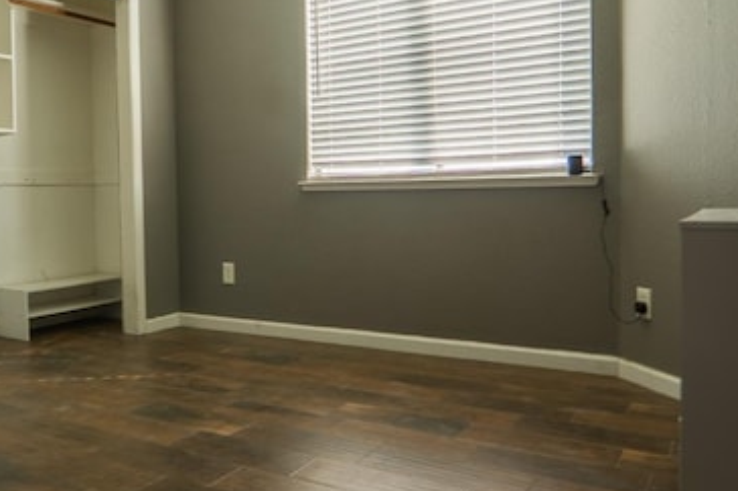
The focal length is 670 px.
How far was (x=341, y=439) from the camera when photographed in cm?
229

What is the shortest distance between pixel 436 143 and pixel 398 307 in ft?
2.84

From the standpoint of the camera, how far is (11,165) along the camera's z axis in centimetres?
394

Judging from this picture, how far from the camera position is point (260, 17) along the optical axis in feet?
12.5

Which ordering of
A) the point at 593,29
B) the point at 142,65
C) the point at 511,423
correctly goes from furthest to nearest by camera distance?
the point at 142,65, the point at 593,29, the point at 511,423

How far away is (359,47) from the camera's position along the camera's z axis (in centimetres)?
360

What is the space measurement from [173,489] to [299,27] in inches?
105

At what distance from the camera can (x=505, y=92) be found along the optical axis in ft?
10.6

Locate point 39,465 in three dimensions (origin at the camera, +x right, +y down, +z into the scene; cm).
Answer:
(-101, 68, 198)

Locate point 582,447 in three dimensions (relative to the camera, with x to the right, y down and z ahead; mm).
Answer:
(661, 634, 2260)

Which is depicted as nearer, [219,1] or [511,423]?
[511,423]

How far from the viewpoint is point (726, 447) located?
1.39m

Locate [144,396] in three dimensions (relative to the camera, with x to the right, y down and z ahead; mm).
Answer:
(-931, 626, 2719)

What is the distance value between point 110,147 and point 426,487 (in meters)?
3.49

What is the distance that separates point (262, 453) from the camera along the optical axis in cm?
214

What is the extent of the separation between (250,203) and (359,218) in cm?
74

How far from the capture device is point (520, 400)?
274 cm

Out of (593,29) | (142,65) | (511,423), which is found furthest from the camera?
(142,65)

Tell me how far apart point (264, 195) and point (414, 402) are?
171 cm

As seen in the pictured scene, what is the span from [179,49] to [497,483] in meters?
3.26

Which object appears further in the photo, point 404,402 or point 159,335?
point 159,335

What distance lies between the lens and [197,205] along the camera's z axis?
4.14m
